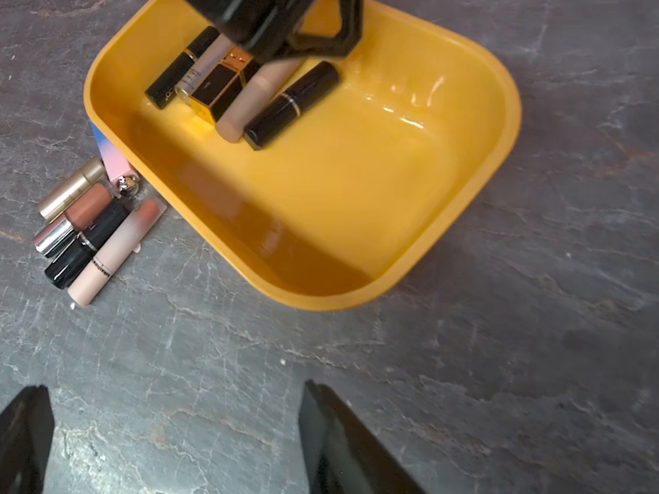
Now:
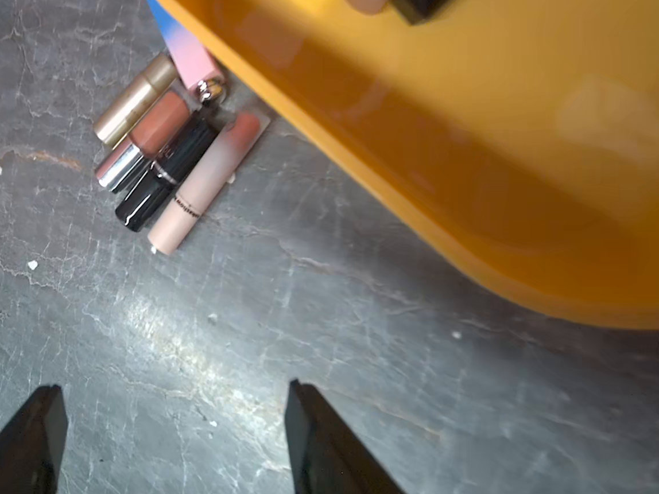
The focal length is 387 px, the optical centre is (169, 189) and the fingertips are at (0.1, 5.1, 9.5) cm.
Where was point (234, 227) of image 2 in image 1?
[136, 286]
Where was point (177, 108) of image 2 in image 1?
[102, 195]
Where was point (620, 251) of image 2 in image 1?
[366, 292]
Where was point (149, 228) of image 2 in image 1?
[70, 286]
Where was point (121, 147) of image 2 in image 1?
[57, 221]
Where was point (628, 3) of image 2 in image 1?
[364, 147]
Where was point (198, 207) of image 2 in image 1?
[109, 268]
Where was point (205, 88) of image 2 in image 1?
[123, 181]
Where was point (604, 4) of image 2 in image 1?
[353, 147]
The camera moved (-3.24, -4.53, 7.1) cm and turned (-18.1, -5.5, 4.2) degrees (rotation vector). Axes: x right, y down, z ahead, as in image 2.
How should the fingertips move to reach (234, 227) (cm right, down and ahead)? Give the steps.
In image 1: (136, 286)
Lens distortion: small, but non-square pixels can throw off triangulation
Depth by eye ≈ 22.2 cm
Right of the camera ≈ 3.7 cm
Down from the camera ≈ 2.0 cm
From the fingertips = (right, down, depth) − fingertips = (3.7, 2.0, 22.2) − (0.1, 5.1, 9.5) = (3.6, -3.1, 12.7) cm
Is that point where the fingertips would close? no
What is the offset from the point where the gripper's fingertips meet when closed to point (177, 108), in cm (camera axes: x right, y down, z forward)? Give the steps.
In image 1: (102, 195)
Lens distortion: small
With the camera's turn undone = (102, 195) rotated by (18.1, 5.5, -4.2) degrees = (134, 74)
Shift in x = 134 − 177 = -43 px
Pixels from centre = 134 − 169 = -35 px
Depth = (focal length × move right − pixels from centre × move ahead) ÷ shift = (387 × (-3.24) − (-35) × 7.1) ÷ (-43) = (-1253.88 − (-248.5)) ÷ (-43) = -1005.38 ÷ (-43) = 23.4 cm
Right of the camera ≈ 0.5 cm
Down from the camera ≈ -4.5 cm
From the fingertips = (right, down, depth) − fingertips = (0.5, -4.5, 23.4) − (0.1, 5.1, 9.5) = (0.4, -9.6, 13.9) cm
Is that point where the fingertips would close? no
